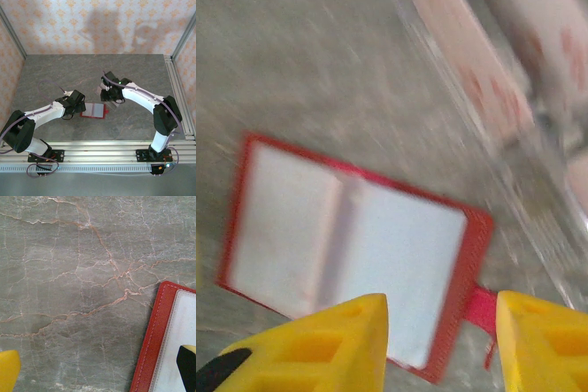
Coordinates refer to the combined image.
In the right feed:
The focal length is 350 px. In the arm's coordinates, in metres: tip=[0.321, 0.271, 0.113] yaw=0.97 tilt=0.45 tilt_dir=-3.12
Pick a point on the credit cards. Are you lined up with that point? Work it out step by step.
Credit cards: pixel (484, 87)
Spot straight below the gripper: (488, 226)
Offset right in the picture ≈ 0.001 m
Offset up in the picture ≈ 0.069 m
Picture right, in the arm's axes = (cos(yaw), sin(yaw)) = (cos(0.97), sin(0.97)) = (0.565, 0.825)
Picture up, in the arm's axes = (-sin(yaw), cos(yaw)) = (-0.825, 0.565)
Move = offset right × picture right + offset up × picture up = 0.001 × (0.565, 0.825) + 0.069 × (-0.825, 0.565) = (-0.056, 0.040) m
New position = tip + move = (0.321, 0.271) + (-0.056, 0.040) = (0.265, 0.311) m
Length of the move = √((-0.056)² + 0.040²) = 0.069 m
Lined up (within 0.02 m)? 0.069 ≥ 0.02, so no
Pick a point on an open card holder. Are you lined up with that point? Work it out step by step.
Open card holder: pixel (351, 246)
Spot straight below the gripper: (488, 226)
Offset right in the picture ≈ -0.079 m
Offset up in the picture ≈ -0.017 m
Picture right, in the arm's axes = (cos(yaw), sin(yaw)) = (cos(0.97), sin(0.97)) = (0.565, 0.825)
Picture up, in the arm's axes = (-sin(yaw), cos(yaw)) = (-0.825, 0.565)
Move = offset right × picture right + offset up × picture up = -0.079 × (0.565, 0.825) + (-0.017) × (-0.825, 0.565) = (-0.031, -0.075) m
New position = tip + move = (0.321, 0.271) + (-0.031, -0.075) = (0.290, 0.196) m
Length of the move = √((-0.031)² + (-0.075)²) = 0.081 m
Lined up (within 0.02 m)? 0.081 ≥ 0.02, so no
